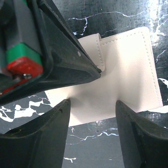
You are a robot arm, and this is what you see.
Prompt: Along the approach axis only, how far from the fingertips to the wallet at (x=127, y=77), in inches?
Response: Approx. 0.4 in.

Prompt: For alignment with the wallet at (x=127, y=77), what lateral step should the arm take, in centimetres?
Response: 3.1 cm to the right.

